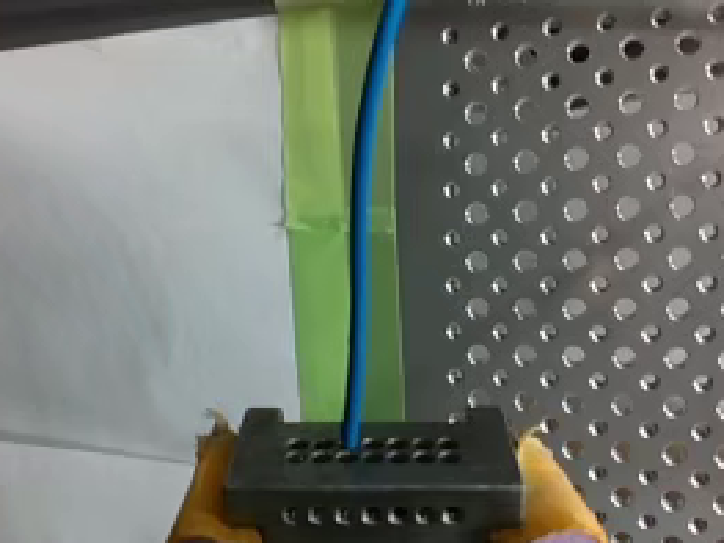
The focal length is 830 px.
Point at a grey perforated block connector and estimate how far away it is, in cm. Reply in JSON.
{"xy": [373, 478], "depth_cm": 11.5}
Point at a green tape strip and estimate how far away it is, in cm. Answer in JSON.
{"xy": [315, 208], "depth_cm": 36.6}
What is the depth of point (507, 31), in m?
0.33
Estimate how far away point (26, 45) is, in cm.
39.5
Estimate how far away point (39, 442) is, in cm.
44.5
